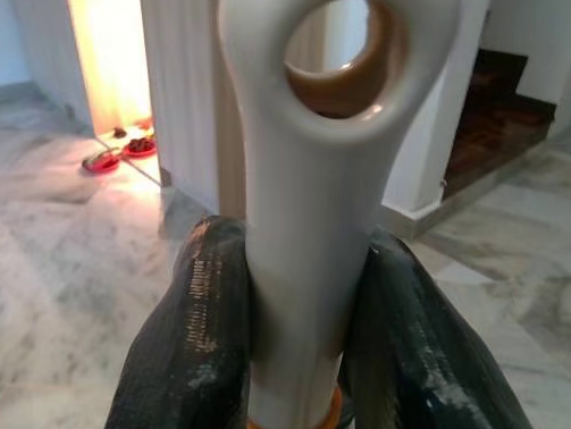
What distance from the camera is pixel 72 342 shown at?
107.8 centimetres

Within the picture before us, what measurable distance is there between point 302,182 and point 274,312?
0.088 feet

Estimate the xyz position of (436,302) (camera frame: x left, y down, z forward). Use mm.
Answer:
(-22, 13, 69)

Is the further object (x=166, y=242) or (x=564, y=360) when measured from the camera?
(x=166, y=242)

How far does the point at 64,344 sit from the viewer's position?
3.523 ft

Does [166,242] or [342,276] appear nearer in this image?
[342,276]

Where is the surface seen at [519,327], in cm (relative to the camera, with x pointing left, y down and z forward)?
(-57.7, 27.9, 117.6)

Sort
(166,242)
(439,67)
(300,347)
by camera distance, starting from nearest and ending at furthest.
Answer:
(439,67), (300,347), (166,242)

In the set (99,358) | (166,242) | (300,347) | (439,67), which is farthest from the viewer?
(166,242)

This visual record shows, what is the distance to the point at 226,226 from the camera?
3.37 inches

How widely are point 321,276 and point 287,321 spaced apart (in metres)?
0.01

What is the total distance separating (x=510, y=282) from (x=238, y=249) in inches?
55.49

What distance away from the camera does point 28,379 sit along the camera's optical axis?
0.99m

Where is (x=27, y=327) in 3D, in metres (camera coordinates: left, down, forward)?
(0.637, 0.280, 1.113)

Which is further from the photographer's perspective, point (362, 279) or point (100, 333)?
point (100, 333)

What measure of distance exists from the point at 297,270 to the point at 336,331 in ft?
0.06

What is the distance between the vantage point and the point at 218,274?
0.07 meters

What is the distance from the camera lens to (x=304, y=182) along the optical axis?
63mm

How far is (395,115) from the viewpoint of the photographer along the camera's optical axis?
0.204 feet

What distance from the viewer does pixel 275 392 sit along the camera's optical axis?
3.71 inches

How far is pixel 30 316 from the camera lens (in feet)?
3.75

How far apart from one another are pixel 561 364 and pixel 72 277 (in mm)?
1246
